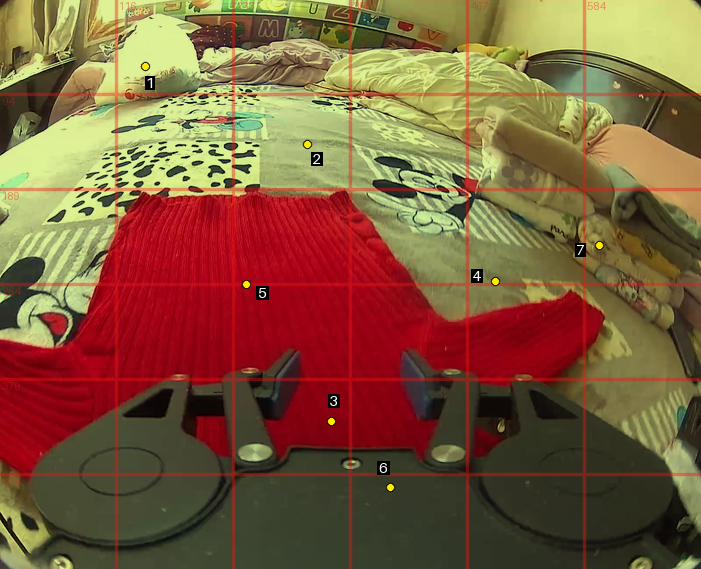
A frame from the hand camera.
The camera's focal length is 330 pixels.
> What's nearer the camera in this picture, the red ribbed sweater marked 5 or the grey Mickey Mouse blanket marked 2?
the red ribbed sweater
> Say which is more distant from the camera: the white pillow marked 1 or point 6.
the white pillow marked 1
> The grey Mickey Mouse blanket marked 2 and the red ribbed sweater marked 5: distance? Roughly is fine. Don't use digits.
three hundred ninety millimetres
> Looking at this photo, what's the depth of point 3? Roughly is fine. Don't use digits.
one hundred eighty-five millimetres
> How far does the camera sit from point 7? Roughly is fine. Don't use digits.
three hundred ninety-seven millimetres
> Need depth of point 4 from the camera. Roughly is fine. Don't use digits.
three hundred forty-seven millimetres
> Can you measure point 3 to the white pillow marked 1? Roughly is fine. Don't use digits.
one thousand one hundred twenty-six millimetres
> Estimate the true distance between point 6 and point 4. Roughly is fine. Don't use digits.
three hundred thirty-six millimetres
